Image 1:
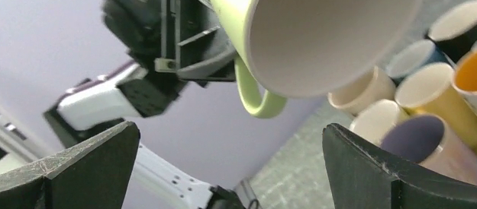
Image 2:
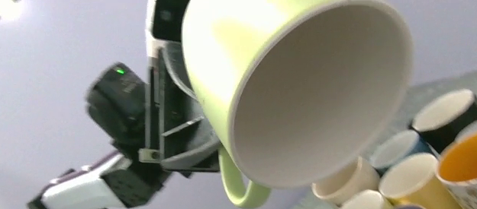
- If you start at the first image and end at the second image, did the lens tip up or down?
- Up.
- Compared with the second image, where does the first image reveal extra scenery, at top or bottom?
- Bottom.
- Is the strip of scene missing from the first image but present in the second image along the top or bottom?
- Top.
